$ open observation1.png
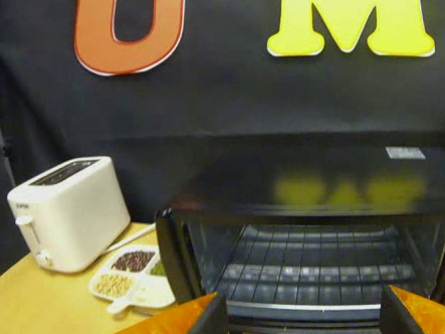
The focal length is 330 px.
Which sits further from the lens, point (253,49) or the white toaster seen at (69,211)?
point (253,49)
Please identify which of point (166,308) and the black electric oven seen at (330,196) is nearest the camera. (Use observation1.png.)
the black electric oven seen at (330,196)
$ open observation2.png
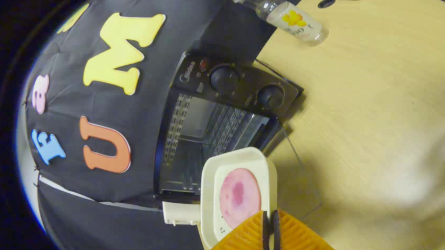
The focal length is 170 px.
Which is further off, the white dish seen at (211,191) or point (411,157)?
the white dish seen at (211,191)
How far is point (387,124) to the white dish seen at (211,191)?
10.3in
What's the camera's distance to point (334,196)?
6.4in
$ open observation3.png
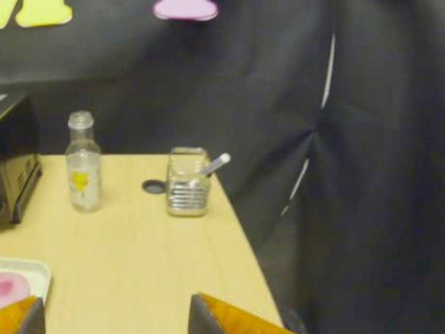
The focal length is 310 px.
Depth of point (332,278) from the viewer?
32.1in
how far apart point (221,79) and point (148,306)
25.5in
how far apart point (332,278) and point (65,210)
29.6in
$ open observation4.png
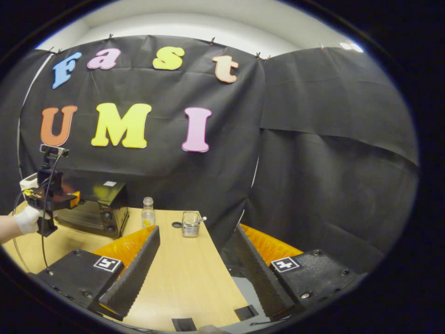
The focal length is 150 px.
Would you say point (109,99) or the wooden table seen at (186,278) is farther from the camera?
point (109,99)
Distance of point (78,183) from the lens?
17.2in
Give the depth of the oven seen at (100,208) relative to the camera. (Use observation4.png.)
14.7in
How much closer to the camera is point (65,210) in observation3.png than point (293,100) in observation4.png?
10.5in
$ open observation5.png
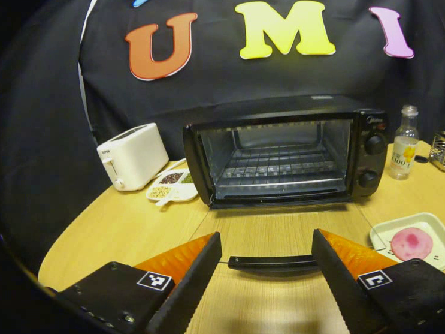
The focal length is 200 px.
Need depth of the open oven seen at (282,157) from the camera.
16.7in
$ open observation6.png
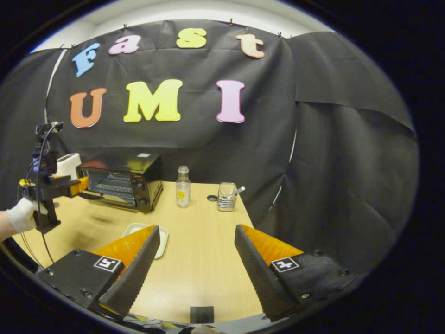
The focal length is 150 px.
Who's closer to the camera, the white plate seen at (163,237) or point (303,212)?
the white plate seen at (163,237)
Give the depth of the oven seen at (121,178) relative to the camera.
24.5in
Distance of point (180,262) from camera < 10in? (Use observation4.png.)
no
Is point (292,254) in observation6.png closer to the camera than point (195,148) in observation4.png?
yes
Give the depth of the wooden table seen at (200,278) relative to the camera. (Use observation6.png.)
11.2in
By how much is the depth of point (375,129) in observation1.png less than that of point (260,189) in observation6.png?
17.7in
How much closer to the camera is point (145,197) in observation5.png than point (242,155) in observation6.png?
17.2in
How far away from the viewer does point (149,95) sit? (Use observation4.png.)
29.1in
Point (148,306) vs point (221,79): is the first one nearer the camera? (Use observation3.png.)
yes
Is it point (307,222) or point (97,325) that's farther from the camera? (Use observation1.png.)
point (97,325)
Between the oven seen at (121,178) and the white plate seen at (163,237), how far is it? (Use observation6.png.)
17.0in
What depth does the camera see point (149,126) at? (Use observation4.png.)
30.0in
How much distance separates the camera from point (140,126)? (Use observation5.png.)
23.4in
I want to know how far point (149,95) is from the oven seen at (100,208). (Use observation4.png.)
30.4in
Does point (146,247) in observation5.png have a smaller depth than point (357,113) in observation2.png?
no
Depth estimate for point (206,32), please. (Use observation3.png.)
28.8in
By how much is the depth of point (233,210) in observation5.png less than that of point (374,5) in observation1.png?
5.1in
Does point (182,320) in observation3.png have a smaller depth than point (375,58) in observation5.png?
yes
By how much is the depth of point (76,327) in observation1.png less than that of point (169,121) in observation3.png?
18.5in
